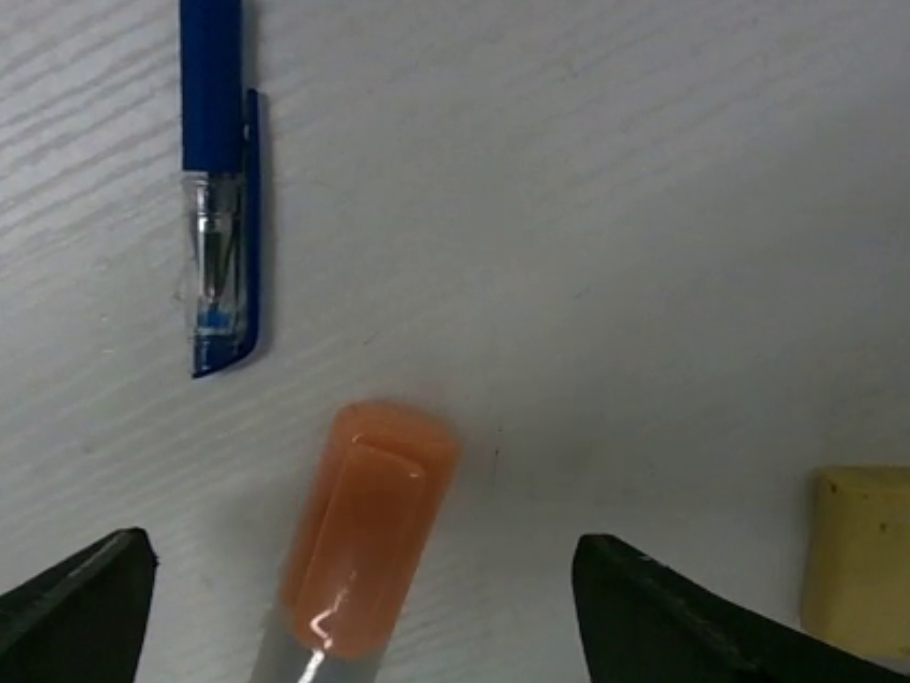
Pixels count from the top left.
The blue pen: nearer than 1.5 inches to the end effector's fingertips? No
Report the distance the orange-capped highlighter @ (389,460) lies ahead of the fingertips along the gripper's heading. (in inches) Approximately 0.5 inches
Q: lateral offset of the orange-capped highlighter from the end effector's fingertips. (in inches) Right: 0.2 inches
